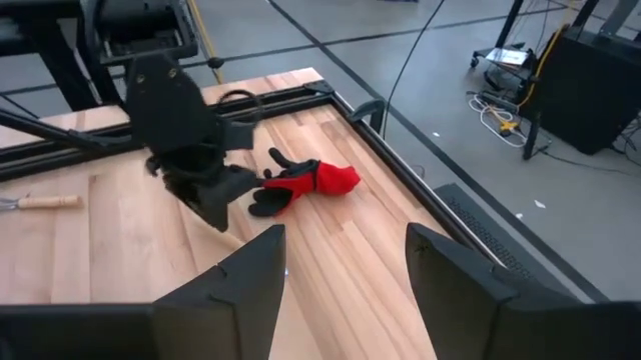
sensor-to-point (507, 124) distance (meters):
2.3
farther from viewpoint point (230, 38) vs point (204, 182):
point (230, 38)
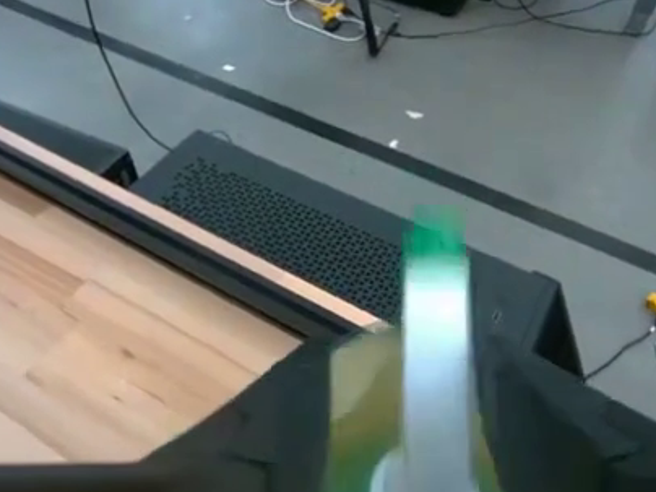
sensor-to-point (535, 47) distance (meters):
2.1
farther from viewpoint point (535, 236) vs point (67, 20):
point (67, 20)
